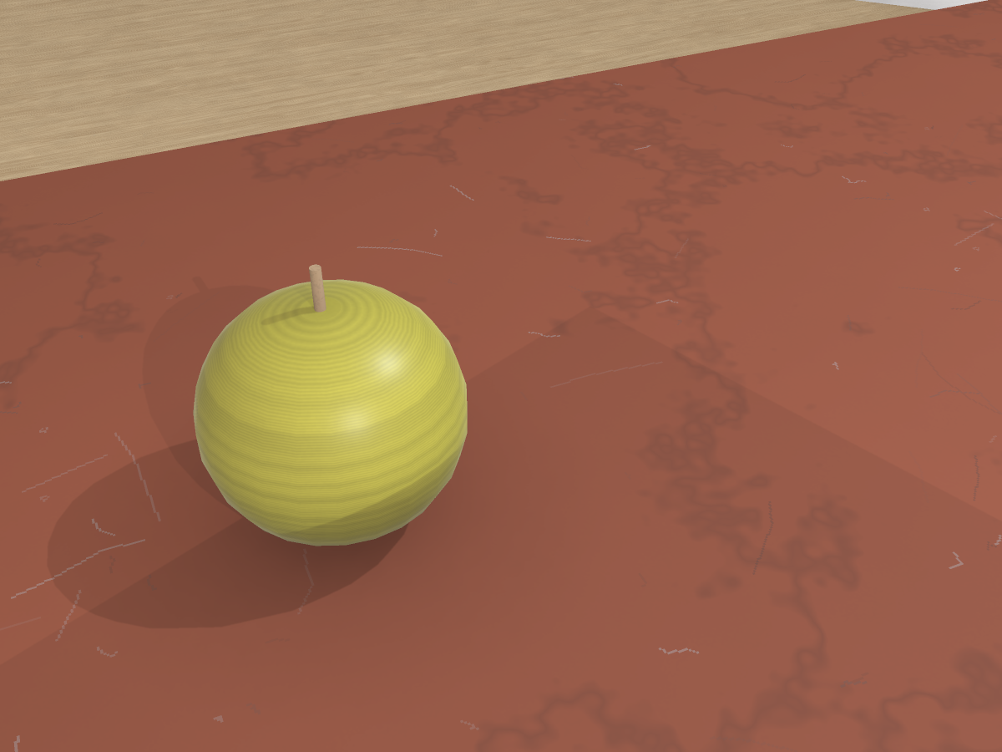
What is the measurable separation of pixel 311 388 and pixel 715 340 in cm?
14.0

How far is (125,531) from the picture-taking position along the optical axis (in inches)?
10.44

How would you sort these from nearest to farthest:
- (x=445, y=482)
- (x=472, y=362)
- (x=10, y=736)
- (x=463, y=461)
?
(x=10, y=736)
(x=445, y=482)
(x=463, y=461)
(x=472, y=362)

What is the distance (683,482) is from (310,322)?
0.101 meters

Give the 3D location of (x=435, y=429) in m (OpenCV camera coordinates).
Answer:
(-0.014, 0.011, 0.237)

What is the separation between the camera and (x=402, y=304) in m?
0.248

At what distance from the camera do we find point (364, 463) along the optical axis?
0.750 ft

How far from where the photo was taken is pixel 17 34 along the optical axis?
2.869m

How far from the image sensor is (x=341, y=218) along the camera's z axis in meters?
0.381

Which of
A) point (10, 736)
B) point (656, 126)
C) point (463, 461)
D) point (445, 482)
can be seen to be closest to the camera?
point (10, 736)

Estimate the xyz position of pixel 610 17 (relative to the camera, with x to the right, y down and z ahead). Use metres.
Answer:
(0.284, -0.927, 2.927)

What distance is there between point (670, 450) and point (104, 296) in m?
0.179

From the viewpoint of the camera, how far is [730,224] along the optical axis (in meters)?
0.375

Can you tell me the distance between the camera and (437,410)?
23.7 cm

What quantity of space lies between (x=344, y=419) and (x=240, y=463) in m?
0.025

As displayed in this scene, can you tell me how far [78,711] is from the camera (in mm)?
226

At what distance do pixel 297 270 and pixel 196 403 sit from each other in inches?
4.66

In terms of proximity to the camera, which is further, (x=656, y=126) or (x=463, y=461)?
(x=656, y=126)

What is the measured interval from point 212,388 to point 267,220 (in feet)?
0.510

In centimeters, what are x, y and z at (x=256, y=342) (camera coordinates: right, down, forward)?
(-5.1, -0.7, 23.4)

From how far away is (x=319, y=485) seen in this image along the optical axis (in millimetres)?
229

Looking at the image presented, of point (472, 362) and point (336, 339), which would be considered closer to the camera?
point (336, 339)
